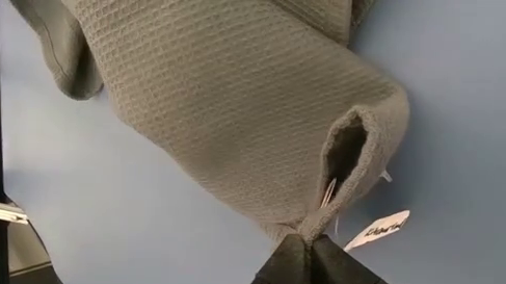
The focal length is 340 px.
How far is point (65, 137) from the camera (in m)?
0.418
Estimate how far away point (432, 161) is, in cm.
15.8
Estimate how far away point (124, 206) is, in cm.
35.2
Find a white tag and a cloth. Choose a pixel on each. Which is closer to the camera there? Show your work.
White tag: pixel (387, 225), depth ≈ 17.7 cm
Cloth: pixel (239, 84), depth ≈ 14.5 cm
Comparison: 14.5 < 17.7
Closer to the camera: cloth
